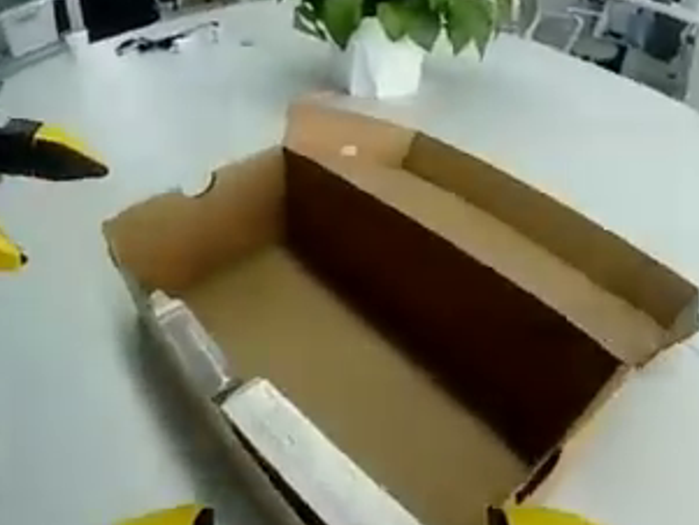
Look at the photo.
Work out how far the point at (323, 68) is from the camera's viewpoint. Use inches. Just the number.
32.8
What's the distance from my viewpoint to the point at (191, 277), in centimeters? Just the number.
36.9
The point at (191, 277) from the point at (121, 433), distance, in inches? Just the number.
5.4
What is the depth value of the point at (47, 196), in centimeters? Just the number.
53.2
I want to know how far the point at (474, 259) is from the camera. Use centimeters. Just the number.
25.6
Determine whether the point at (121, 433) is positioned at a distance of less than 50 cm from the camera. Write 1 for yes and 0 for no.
1
